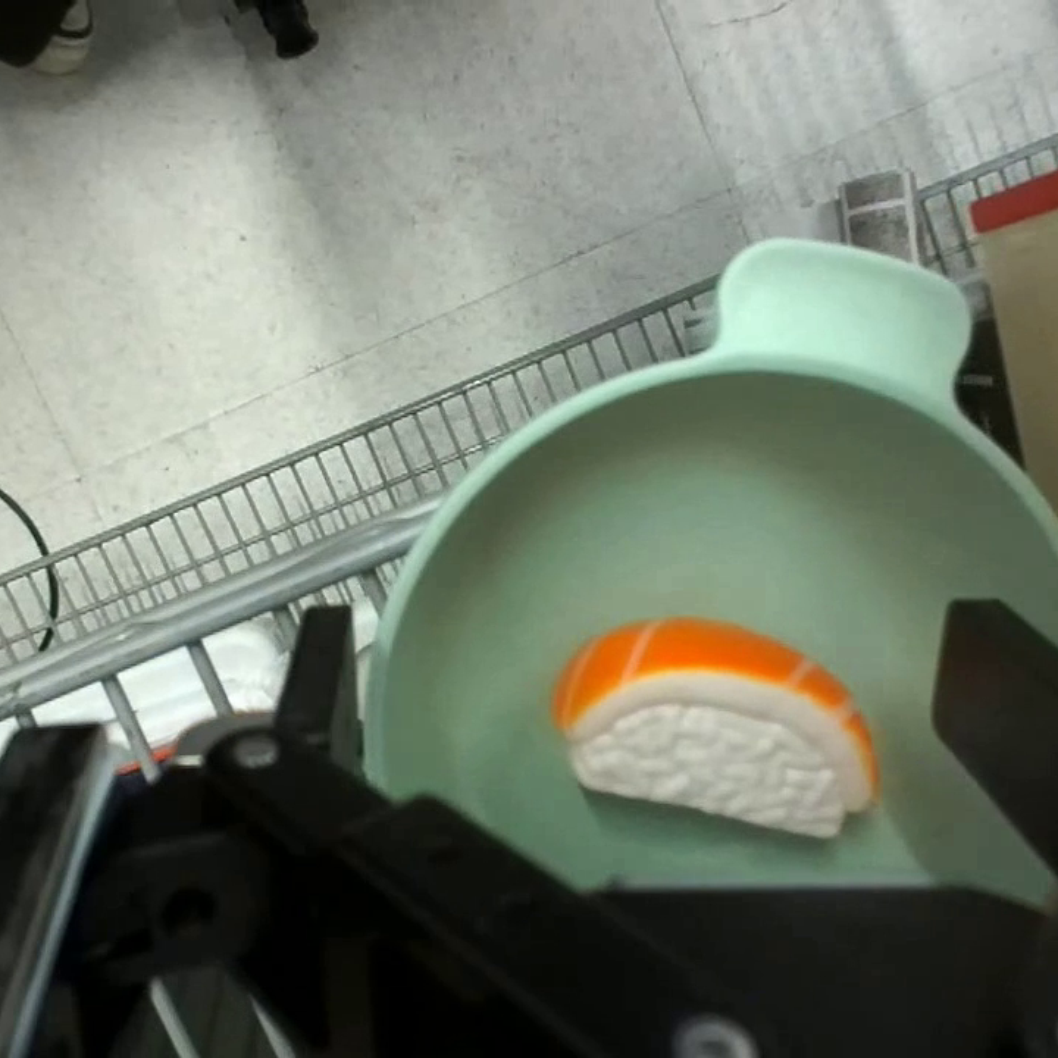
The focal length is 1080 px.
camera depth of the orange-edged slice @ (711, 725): 19 cm.
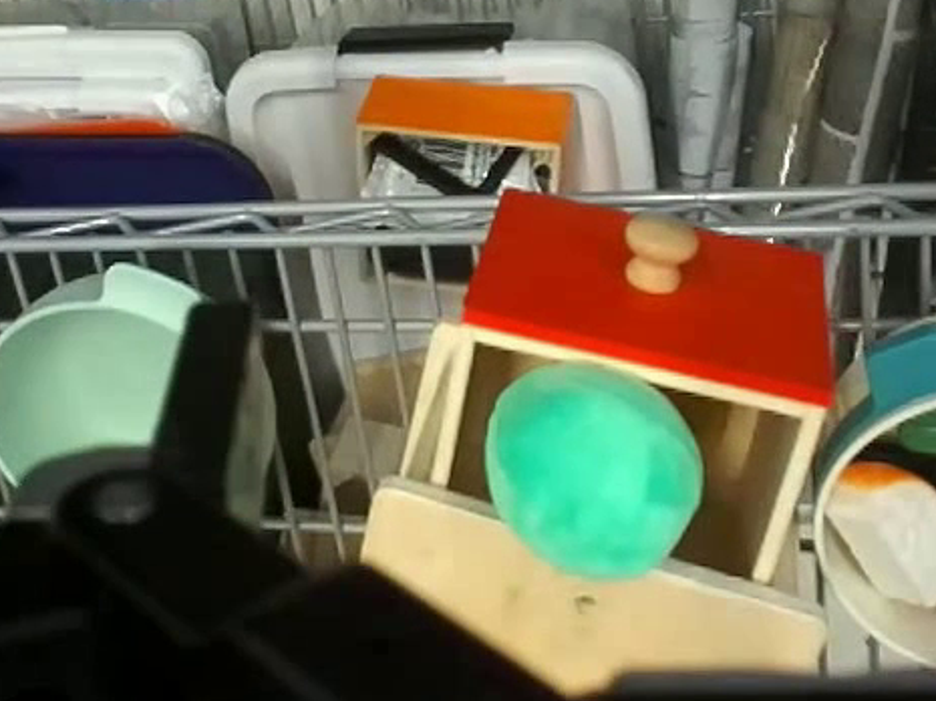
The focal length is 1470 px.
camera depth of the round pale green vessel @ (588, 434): 43 cm.
